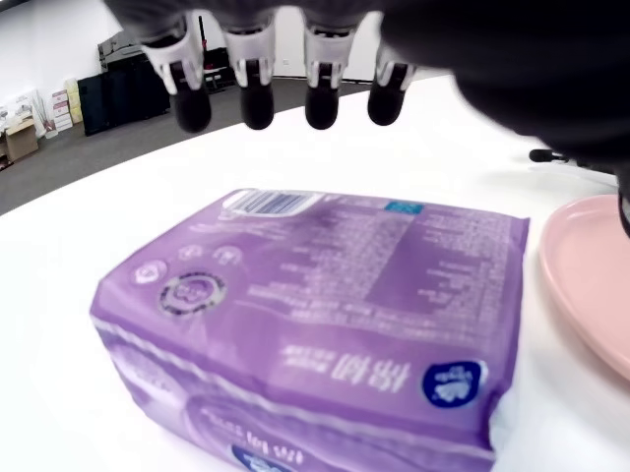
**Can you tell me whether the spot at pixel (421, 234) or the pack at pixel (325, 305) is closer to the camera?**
the pack at pixel (325, 305)

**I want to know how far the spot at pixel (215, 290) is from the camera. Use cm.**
12cm

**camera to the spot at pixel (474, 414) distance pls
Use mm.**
73mm

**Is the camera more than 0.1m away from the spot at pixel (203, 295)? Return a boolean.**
true

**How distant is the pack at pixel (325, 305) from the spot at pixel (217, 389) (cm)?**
4cm

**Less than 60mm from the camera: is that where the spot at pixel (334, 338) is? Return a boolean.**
false

